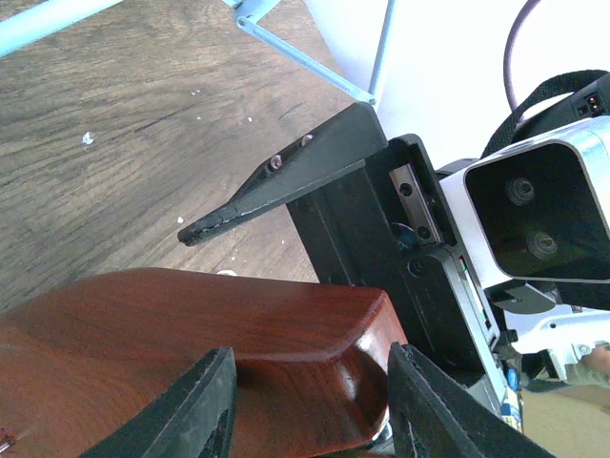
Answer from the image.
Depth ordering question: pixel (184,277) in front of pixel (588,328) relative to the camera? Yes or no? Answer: Yes.
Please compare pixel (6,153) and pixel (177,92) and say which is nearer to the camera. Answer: Pixel (6,153).
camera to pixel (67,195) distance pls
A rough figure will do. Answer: Approx. 24 centimetres.
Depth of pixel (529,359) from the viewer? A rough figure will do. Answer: Approx. 147 centimetres.
